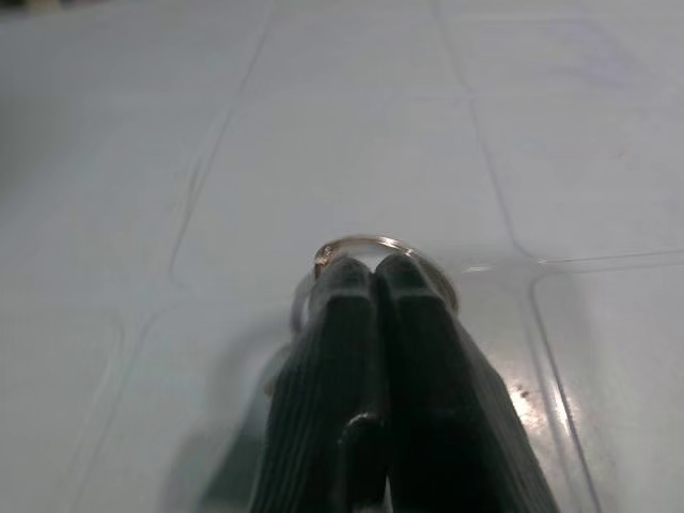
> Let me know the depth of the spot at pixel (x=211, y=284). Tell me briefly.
121 mm or so.
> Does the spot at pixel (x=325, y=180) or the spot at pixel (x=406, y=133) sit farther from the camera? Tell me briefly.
It's the spot at pixel (x=406, y=133).
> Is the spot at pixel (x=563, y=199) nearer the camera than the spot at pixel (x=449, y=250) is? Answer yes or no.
No.
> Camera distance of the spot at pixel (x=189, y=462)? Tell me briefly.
Roughly 88 mm.
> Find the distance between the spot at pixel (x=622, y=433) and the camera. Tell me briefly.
About 96 mm.
